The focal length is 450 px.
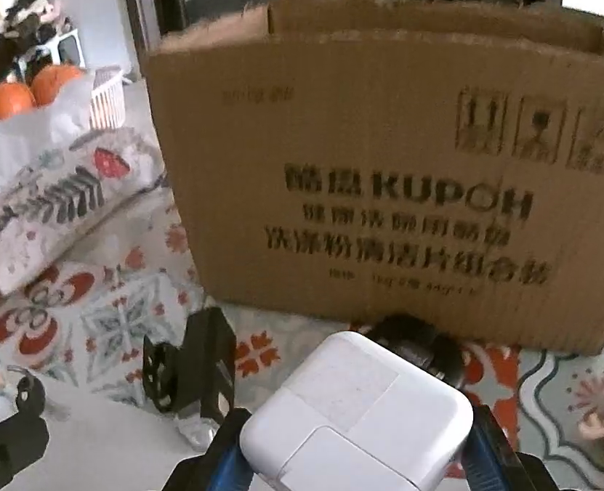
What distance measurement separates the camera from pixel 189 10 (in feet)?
5.312

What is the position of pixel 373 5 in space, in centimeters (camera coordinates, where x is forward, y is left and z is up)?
(25.8, -4.1, 15.7)

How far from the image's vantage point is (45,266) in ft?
1.057

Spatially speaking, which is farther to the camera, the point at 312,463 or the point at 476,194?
the point at 476,194

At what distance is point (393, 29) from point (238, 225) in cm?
16.3

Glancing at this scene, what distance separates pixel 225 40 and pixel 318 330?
0.586ft

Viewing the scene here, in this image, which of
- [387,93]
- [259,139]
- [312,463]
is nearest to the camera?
[312,463]

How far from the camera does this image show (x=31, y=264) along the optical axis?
0.297 m

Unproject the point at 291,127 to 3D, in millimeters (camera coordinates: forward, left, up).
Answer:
(174, 5, 47)

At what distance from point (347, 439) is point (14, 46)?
208.1cm

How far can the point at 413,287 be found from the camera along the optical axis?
20.5 centimetres

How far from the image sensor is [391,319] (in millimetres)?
215

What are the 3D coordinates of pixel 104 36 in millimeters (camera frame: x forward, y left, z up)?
(1650, 865, 912)

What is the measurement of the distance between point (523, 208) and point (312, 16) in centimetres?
20.0

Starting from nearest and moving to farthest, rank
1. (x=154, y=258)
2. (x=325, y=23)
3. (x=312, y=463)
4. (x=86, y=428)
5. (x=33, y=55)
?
(x=312, y=463)
(x=86, y=428)
(x=325, y=23)
(x=154, y=258)
(x=33, y=55)

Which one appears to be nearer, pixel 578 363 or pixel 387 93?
pixel 387 93

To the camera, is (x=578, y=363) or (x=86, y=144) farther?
(x=86, y=144)

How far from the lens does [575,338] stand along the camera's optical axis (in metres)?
0.189

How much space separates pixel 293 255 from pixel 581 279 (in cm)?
13.5

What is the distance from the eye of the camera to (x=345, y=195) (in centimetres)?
18.6

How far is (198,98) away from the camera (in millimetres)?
179

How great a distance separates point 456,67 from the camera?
13.6 cm

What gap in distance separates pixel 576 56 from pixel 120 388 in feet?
0.862
